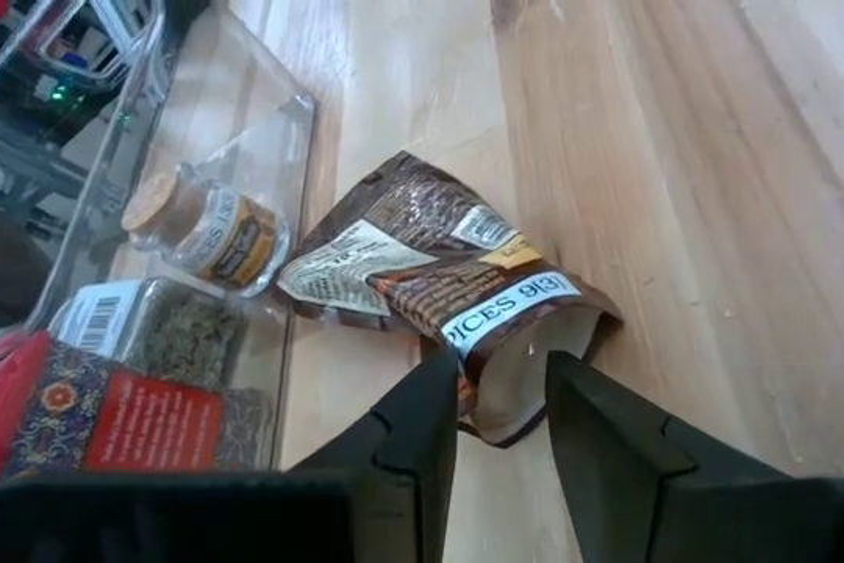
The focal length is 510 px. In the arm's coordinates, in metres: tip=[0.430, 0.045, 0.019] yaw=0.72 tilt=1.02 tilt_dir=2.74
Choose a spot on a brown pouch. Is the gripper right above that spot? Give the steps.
Brown pouch: pixel (443, 297)
Spot straight below the gripper: (506, 371)
Error right in the image: about -0.017 m
Error up in the image: about 0.022 m
Image right, in the arm's axes = (cos(yaw), sin(yaw)) = (cos(0.72), sin(0.72)) = (0.752, 0.659)
Image up, in the arm's axes = (-sin(yaw), cos(yaw)) = (-0.659, 0.752)
Move = error right * image right + error up * image up = -0.017 * (0.752, 0.659) + 0.022 * (-0.659, 0.752) = (-0.027, 0.005) m
Goal = tip + move = (0.430, 0.045) + (-0.027, 0.005) = (0.403, 0.050) m
Distance to move = sqrt((-0.027)^2 + 0.005^2) = 0.027 m
Lined up (within 0.02 m)? 0.027 >= 0.02, so no
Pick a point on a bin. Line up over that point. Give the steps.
Bin: pixel (294, 157)
Spot straight below the gripper: (506, 371)
Error right in the image: about -0.129 m
Error up in the image: about 0.147 m
Image right, in the arm's axes = (cos(yaw), sin(yaw)) = (cos(0.72), sin(0.72)) = (0.752, 0.659)
Image up, in the arm's axes = (-sin(yaw), cos(yaw)) = (-0.659, 0.752)
Move = error right * image right + error up * image up = -0.129 * (0.752, 0.659) + 0.147 * (-0.659, 0.752) = (-0.194, 0.026) m
Goal = tip + move = (0.430, 0.045) + (-0.194, 0.026) = (0.236, 0.071) m
Distance to move = sqrt((-0.194)^2 + 0.026^2) = 0.196 m
Lined up before the move (within 0.02 m)? 0.196 >= 0.02, so no
